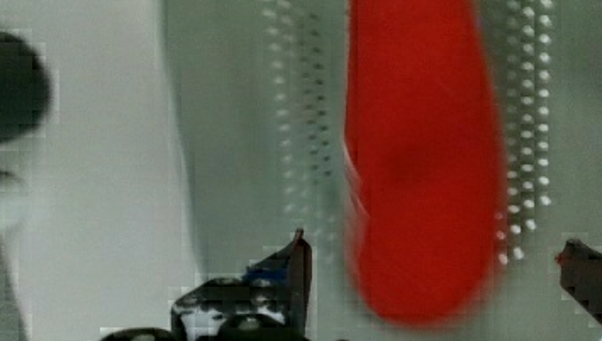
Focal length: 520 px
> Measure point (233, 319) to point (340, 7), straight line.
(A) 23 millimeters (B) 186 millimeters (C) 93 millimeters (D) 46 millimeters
(B)
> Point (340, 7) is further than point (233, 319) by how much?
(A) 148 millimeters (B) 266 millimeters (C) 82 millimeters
(A)
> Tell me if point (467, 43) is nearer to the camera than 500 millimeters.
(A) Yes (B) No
(A)
